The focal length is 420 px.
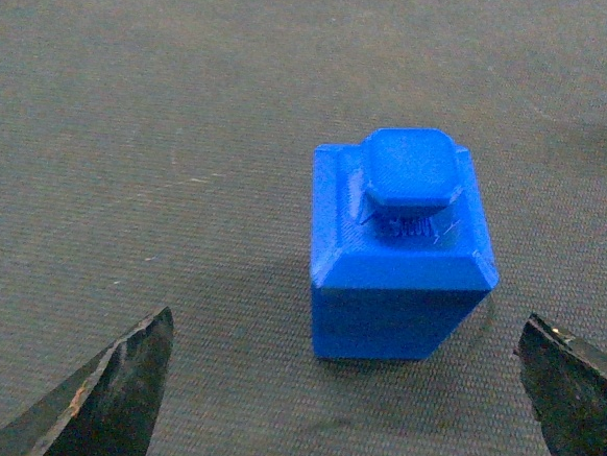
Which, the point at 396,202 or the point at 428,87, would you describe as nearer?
the point at 396,202

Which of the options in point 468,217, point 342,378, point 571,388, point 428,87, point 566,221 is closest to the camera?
point 571,388

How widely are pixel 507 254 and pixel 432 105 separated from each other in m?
0.100

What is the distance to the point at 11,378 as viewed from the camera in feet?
0.511

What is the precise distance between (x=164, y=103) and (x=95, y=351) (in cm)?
14.0

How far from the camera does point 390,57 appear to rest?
0.266m

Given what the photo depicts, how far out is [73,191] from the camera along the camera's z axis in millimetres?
202

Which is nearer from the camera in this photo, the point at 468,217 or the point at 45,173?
the point at 468,217

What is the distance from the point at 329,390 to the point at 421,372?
0.036 meters

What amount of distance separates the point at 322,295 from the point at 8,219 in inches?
6.45

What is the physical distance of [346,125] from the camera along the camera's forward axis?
0.230 meters

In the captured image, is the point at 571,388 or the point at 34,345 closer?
the point at 571,388

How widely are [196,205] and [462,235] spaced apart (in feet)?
0.441

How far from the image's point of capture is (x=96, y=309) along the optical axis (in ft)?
0.561

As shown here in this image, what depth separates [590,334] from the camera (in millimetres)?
165

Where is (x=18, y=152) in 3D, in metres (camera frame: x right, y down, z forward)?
(-0.144, -0.038, 0.214)

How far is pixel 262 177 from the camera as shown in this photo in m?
0.209

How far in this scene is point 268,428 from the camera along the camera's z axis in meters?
0.147

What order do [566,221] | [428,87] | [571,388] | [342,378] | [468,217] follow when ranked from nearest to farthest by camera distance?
1. [571,388]
2. [468,217]
3. [342,378]
4. [566,221]
5. [428,87]

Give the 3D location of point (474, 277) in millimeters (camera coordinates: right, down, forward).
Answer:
(40, 12, 99)

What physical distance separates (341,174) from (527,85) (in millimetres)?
198

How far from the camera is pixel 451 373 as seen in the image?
6.13 inches

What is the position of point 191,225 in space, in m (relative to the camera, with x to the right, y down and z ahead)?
(-0.051, -0.001, 0.193)
